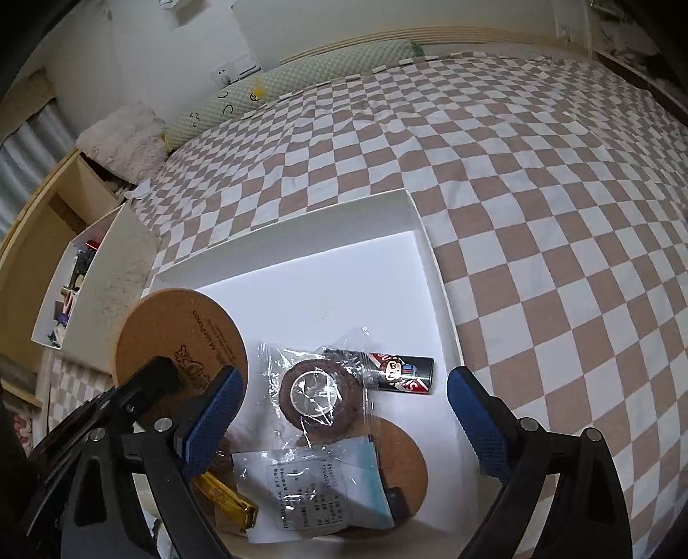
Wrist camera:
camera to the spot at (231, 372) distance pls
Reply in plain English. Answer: The spot at (231, 372) appears at a camera distance of 102 millimetres.
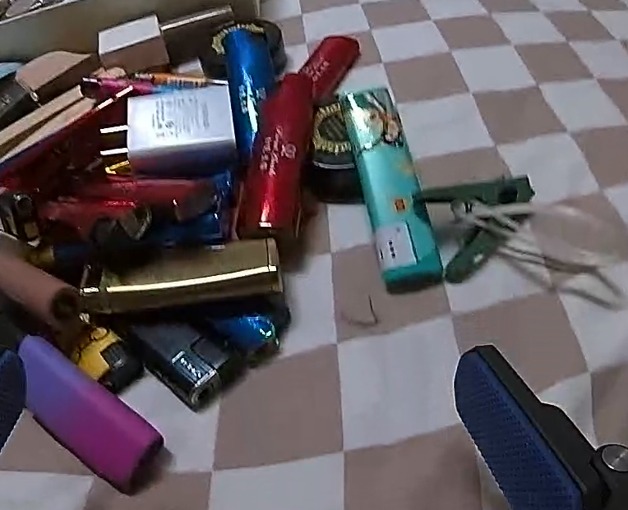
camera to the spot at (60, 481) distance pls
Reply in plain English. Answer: The spot at (60, 481) appears at a camera distance of 136 millimetres.
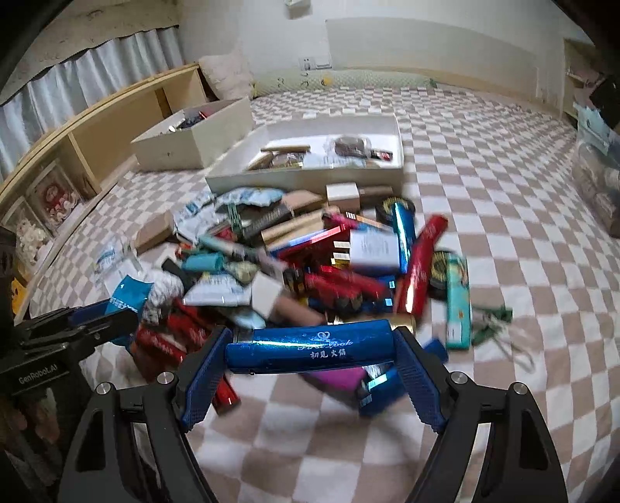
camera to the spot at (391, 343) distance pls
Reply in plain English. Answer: The spot at (391, 343) appears at a camera distance of 104 millimetres.
